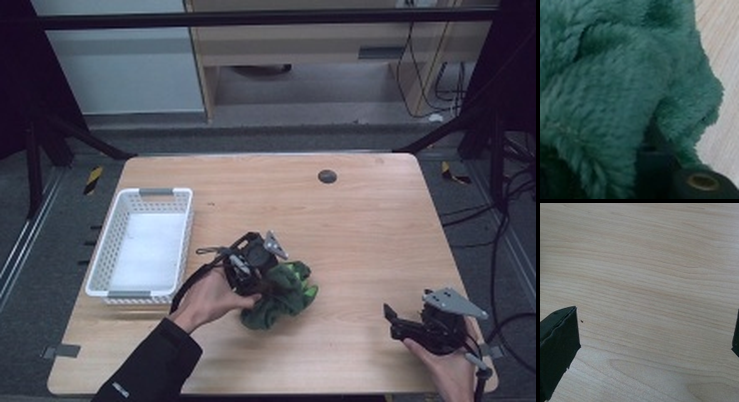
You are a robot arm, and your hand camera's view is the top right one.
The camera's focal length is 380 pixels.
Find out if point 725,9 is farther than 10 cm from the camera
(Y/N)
Y

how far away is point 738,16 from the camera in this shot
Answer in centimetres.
Somewhere near 23.4 cm.

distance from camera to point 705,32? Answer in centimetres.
Estimated at 22.7 cm.

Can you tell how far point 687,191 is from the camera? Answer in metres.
The camera is 0.076 m from point 687,191.

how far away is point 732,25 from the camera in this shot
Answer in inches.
It's about 9.1 in away.

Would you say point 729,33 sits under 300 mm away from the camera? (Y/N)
Y

